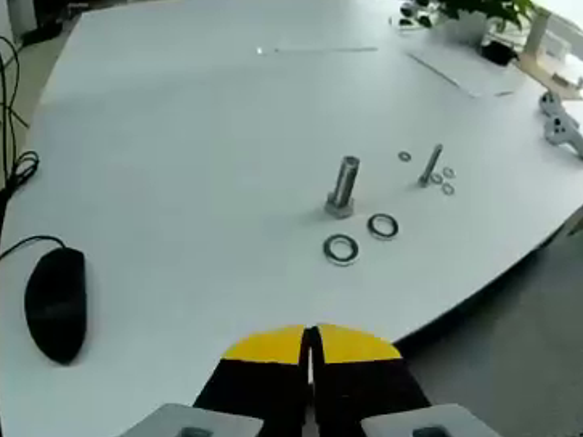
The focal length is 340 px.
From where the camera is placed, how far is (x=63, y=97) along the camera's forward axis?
48.4 centimetres

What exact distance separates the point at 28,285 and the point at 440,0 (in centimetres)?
117.9

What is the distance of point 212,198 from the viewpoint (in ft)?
1.212

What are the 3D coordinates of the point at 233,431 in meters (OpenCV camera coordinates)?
(-0.012, 0.044, 0.059)

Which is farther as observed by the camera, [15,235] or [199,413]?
[15,235]

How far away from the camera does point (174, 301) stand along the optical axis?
286mm

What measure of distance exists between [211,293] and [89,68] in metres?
0.567

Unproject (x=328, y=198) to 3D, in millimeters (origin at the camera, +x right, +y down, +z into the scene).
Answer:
(41, -22, 372)

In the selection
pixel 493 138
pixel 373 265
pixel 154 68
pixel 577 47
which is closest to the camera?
pixel 373 265

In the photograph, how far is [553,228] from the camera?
38.4cm

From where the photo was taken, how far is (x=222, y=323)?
0.278 m

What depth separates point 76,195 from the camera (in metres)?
0.348

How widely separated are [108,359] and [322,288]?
20.2 cm

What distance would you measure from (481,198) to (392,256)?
0.585 ft

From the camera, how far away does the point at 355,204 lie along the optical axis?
1.251 feet

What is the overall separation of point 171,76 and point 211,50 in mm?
139

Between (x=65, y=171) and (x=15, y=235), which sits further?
(x=65, y=171)

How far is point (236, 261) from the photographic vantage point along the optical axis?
32.1cm

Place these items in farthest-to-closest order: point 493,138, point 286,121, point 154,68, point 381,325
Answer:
point 154,68
point 493,138
point 286,121
point 381,325

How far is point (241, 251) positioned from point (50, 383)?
22.7cm

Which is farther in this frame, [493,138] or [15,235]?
[493,138]

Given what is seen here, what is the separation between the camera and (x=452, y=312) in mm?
313

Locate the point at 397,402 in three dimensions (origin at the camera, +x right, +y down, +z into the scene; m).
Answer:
(0.024, 0.044, 0.069)
